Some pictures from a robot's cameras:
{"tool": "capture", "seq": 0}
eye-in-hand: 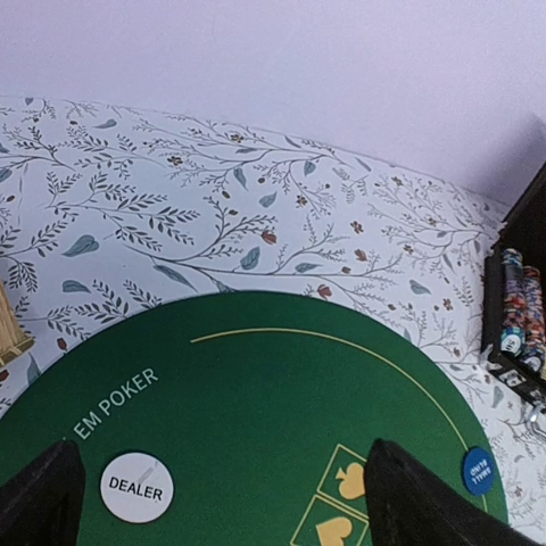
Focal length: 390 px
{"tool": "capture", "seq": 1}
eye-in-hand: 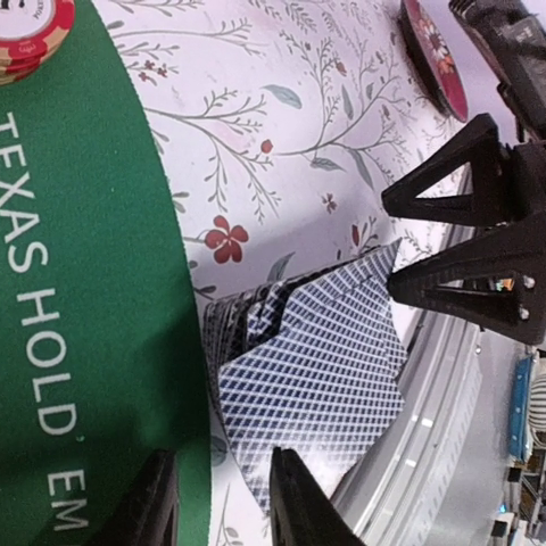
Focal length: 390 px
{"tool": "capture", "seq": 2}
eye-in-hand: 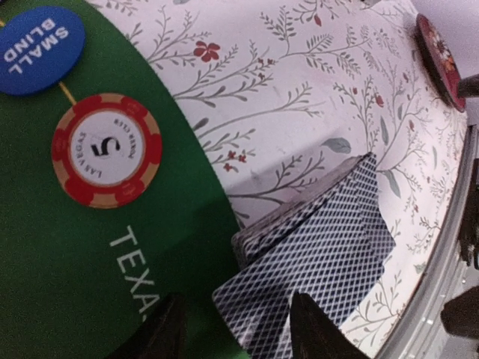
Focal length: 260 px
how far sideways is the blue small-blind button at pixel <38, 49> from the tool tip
left 8.5cm
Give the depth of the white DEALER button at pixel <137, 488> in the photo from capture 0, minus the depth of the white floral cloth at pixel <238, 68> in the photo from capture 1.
6.9cm
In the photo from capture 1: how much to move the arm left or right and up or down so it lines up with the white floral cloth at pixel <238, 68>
right 0.6cm, then up 9.9cm
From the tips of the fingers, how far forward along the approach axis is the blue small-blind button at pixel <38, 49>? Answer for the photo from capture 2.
2.9cm
